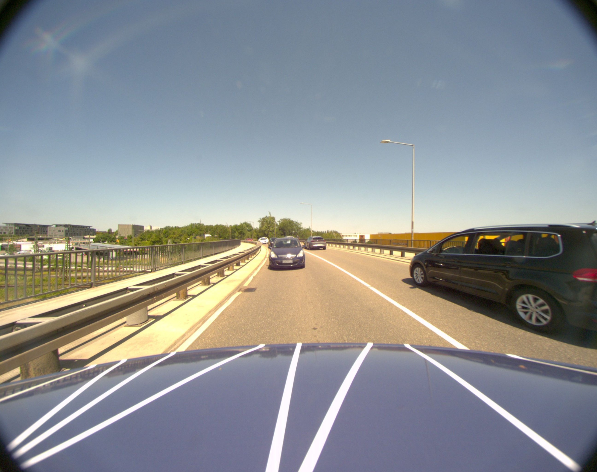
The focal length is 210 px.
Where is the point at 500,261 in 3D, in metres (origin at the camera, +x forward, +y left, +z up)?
(3.68, -3.53, -0.40)

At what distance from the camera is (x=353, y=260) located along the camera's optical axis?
13.3 metres

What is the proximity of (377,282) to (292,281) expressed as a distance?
2967 millimetres

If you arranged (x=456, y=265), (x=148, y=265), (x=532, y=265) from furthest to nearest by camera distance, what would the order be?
(x=148, y=265) > (x=456, y=265) > (x=532, y=265)

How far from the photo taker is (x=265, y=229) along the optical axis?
259 feet

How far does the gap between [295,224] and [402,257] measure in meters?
63.2

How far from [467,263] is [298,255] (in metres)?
6.24

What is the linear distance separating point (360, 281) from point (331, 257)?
27.3 feet

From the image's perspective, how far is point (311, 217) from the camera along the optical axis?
45.8m

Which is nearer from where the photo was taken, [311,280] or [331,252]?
[311,280]

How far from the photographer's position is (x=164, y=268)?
867 cm

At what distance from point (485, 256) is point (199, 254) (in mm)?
12515

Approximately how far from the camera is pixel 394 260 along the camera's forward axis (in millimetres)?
12615

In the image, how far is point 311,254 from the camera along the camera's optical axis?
18.1 meters

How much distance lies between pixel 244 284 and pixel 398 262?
8.67 m

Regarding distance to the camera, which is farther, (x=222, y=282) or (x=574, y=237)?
(x=222, y=282)

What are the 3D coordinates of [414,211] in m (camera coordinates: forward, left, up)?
(16.37, -8.95, 2.06)

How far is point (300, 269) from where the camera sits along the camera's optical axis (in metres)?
10.5

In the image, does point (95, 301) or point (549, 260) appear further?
point (95, 301)

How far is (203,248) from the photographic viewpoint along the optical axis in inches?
504

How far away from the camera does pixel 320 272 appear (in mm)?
9602

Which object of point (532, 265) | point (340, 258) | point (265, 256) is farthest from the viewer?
point (265, 256)

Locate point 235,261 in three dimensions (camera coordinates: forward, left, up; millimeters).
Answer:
(8300, 2528, -917)
